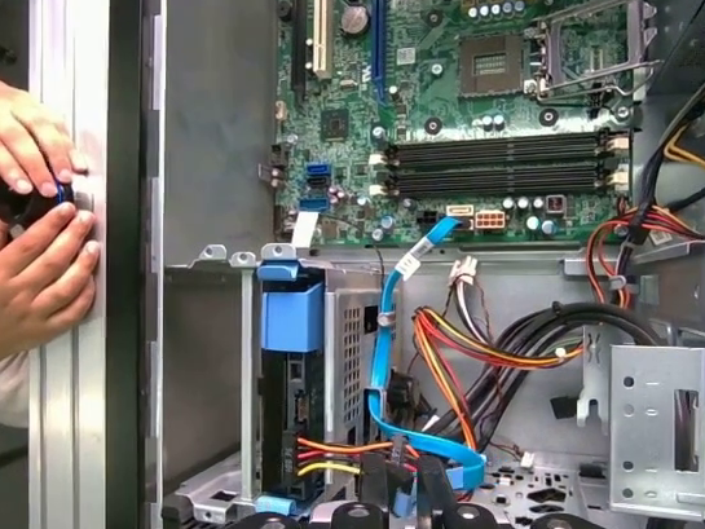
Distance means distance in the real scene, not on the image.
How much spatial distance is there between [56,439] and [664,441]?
49.9 cm

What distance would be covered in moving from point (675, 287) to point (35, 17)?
1.889 feet

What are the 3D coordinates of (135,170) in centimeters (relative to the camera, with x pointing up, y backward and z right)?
(4.3, -23.9, -10.0)

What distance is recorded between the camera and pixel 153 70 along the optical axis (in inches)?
9.65

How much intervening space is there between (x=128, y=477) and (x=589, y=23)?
367mm

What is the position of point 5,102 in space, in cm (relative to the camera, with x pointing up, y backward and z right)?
(13.3, -43.3, -28.6)

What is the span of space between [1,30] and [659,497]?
6.522ft

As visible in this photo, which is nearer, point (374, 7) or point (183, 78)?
point (183, 78)

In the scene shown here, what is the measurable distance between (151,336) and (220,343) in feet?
0.291

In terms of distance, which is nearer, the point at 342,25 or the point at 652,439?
the point at 652,439

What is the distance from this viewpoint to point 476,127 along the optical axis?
0.343 metres

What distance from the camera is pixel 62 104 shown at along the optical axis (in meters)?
0.484

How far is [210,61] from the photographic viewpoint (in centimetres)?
32.3

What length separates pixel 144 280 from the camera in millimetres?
240

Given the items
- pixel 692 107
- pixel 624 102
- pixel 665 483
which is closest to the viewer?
pixel 665 483

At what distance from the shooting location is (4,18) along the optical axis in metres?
1.586

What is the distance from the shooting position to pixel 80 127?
1.565 ft

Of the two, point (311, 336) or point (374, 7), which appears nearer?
point (311, 336)

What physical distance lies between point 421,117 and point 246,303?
0.194 meters

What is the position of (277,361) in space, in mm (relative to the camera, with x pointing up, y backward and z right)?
(-44, -234, -34)

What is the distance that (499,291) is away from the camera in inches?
13.54

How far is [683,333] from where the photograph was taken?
0.678ft

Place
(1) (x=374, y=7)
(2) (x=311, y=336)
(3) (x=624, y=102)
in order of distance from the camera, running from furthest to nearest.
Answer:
(1) (x=374, y=7)
(3) (x=624, y=102)
(2) (x=311, y=336)
